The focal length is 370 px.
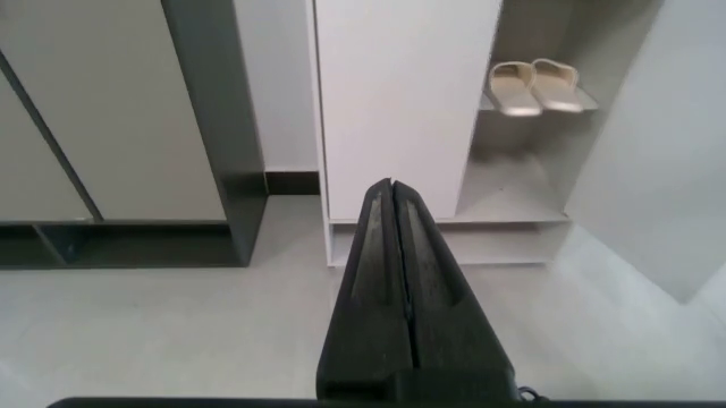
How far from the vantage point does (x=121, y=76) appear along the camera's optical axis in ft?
1.775

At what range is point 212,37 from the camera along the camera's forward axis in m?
0.622

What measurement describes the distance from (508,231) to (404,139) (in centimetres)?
39.2

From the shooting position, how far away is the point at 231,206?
723 mm

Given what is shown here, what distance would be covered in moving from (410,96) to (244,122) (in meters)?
0.392

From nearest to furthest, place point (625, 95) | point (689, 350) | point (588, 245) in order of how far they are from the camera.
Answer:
1. point (625, 95)
2. point (689, 350)
3. point (588, 245)

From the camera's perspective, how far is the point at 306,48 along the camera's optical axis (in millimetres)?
773

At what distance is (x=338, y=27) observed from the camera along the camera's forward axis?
50.7 centimetres

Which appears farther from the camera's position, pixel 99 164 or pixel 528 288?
pixel 528 288

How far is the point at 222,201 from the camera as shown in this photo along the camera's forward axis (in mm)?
691

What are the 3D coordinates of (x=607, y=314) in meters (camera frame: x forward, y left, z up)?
(0.743, -0.497, -0.210)

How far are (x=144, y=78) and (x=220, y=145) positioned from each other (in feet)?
0.519

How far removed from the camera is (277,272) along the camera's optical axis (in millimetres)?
809

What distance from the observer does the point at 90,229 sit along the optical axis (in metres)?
0.840

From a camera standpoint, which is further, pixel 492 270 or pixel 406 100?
pixel 492 270

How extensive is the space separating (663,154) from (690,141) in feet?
0.126

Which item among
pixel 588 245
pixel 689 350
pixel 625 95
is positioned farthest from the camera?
pixel 588 245

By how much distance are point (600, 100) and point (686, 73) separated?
0.138 metres

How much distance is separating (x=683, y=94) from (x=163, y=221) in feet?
2.800

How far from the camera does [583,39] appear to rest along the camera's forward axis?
2.192 feet

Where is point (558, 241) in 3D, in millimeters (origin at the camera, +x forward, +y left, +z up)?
(783, -419, -68)

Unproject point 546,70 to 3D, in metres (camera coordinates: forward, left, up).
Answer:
(0.675, -0.340, 0.252)

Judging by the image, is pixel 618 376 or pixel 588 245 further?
pixel 588 245
